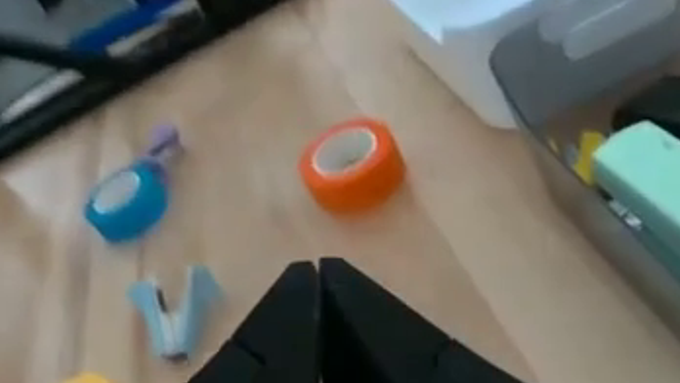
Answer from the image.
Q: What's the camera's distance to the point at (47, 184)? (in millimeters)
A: about 599 millimeters
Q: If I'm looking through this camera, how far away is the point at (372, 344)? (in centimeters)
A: about 7.4 centimeters
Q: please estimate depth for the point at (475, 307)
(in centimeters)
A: about 31.0 centimeters
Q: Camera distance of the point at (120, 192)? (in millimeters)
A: about 475 millimeters
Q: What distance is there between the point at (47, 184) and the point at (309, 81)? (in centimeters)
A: about 28.7 centimeters
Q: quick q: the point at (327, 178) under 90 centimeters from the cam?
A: yes
